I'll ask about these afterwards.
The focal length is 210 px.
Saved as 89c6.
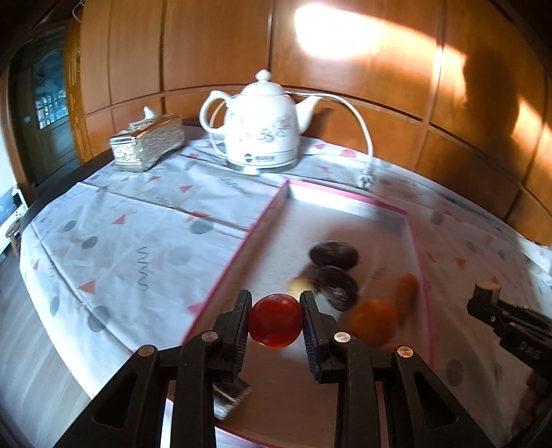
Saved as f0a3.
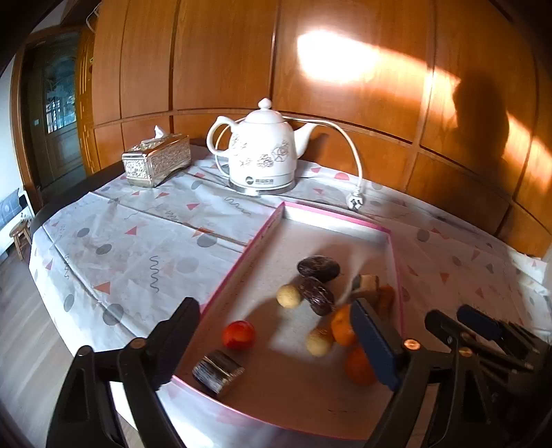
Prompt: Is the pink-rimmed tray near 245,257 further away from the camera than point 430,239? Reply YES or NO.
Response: NO

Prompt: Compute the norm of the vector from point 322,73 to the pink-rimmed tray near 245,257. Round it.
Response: 0.46 m

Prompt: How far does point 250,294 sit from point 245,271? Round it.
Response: 0.03 m

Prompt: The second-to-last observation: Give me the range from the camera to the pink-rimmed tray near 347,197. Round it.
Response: 0.29 m

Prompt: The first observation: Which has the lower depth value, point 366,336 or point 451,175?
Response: Point 366,336

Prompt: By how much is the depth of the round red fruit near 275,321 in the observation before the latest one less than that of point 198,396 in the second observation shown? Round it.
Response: 0.03 m

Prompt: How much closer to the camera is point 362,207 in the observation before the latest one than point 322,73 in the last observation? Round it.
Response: 0.10 m

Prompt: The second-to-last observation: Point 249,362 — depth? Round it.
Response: 0.14 m

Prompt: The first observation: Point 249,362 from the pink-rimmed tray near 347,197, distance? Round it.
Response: 0.24 m

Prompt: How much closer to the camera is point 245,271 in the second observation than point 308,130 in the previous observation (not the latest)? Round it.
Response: 0.21 m

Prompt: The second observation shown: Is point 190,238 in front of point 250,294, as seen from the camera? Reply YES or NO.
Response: NO

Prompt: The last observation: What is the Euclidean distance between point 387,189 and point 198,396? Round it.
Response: 0.54 m

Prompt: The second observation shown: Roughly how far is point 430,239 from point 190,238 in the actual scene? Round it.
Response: 0.44 m

